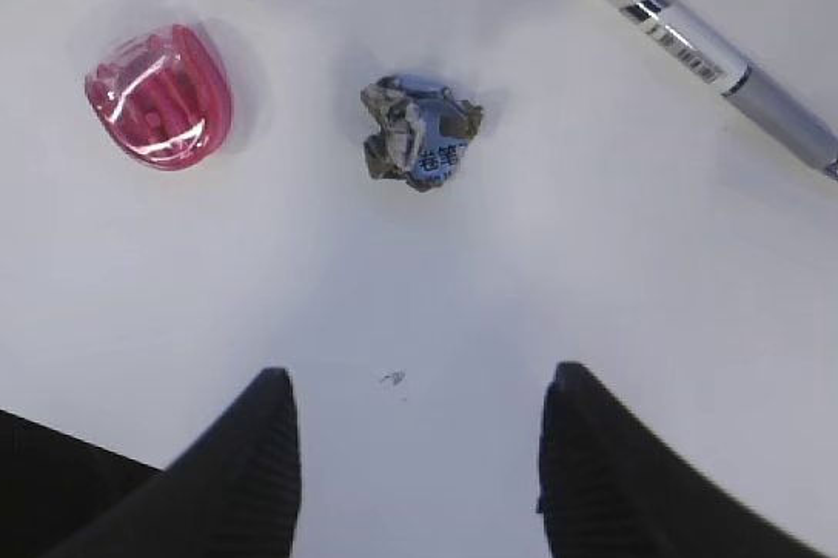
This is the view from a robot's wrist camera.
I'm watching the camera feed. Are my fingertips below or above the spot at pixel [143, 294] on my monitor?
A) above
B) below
B
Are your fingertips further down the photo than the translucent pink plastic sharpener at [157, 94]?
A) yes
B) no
A
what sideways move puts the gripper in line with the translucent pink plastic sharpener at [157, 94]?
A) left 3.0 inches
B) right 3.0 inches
A
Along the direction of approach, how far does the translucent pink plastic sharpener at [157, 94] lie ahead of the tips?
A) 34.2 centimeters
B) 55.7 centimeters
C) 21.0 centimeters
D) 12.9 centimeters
D
